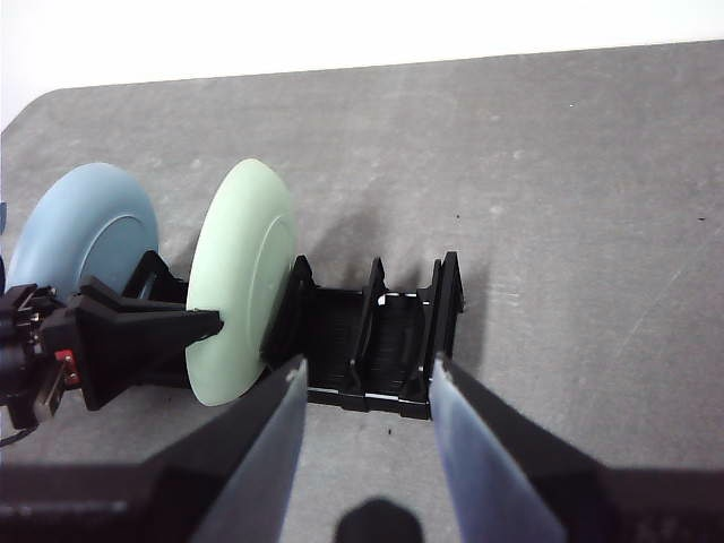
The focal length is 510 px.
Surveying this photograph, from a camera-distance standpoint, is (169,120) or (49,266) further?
(169,120)

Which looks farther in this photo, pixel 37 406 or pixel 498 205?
pixel 498 205

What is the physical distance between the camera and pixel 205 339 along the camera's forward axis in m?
0.334

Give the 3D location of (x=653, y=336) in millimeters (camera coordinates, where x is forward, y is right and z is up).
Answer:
(425, 234, -55)

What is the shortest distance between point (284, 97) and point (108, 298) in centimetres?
50.8

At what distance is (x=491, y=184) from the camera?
564 mm

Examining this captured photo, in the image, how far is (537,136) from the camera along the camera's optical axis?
591mm

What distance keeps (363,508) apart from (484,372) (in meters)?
0.148

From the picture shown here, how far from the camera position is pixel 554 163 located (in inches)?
22.09

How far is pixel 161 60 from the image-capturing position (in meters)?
0.834

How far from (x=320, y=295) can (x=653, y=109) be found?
0.427m

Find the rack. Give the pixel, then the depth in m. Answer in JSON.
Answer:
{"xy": [384, 339], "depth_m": 0.471}

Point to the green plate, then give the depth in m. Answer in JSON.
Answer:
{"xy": [238, 299], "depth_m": 0.333}

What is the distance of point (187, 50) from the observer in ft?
2.653

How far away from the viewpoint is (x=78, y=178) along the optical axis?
40.4cm

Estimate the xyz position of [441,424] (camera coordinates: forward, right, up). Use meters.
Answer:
(0.117, 0.016, -0.036)

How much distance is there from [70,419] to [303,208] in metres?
0.326

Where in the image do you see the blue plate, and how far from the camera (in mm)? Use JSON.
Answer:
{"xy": [85, 231], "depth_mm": 402}

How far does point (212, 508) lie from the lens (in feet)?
0.228

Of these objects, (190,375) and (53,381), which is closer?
(53,381)
